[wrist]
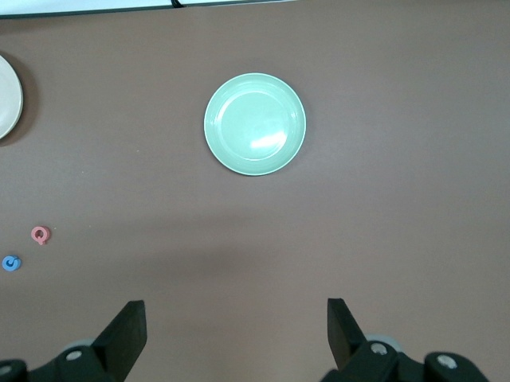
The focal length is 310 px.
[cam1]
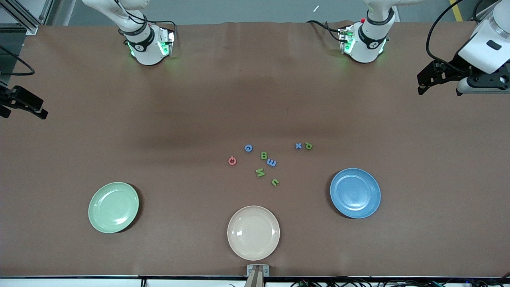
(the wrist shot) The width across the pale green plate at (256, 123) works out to 0.201 meters.
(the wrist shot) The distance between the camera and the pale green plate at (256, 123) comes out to 0.620 meters.
